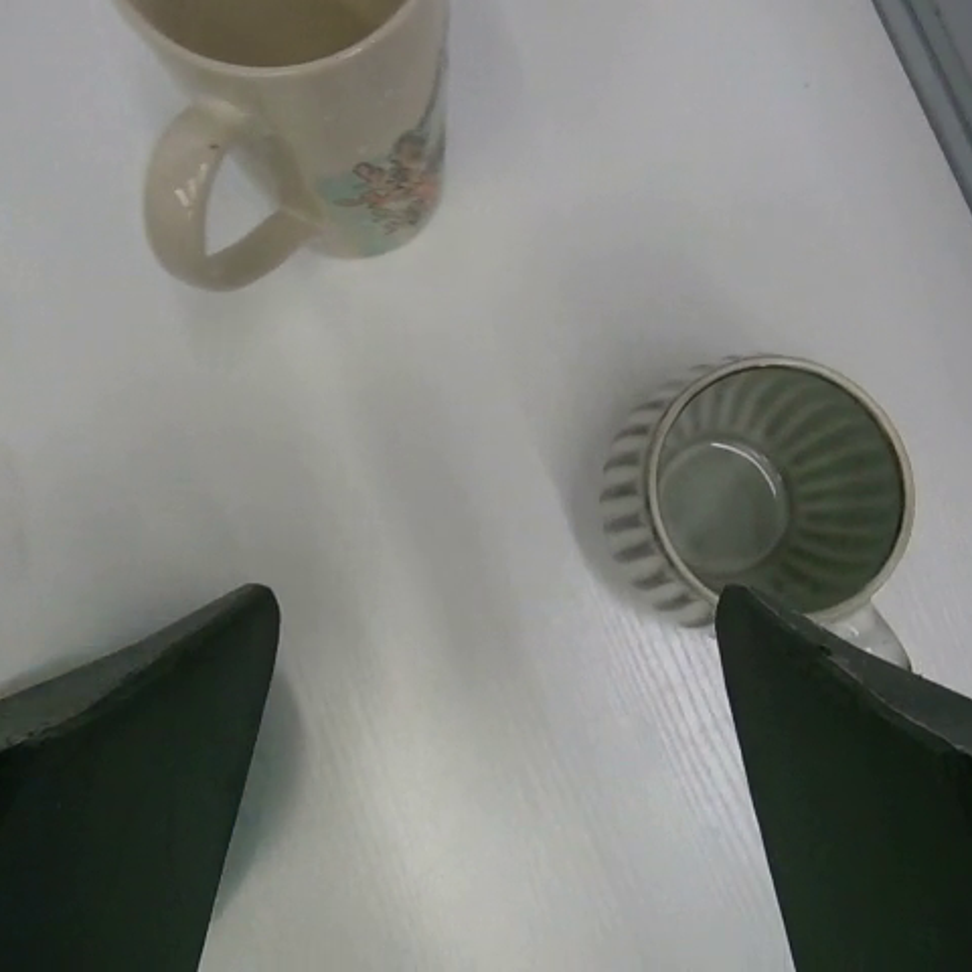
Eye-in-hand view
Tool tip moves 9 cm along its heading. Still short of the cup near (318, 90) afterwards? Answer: Yep
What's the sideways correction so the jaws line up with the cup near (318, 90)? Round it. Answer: Left 5 cm
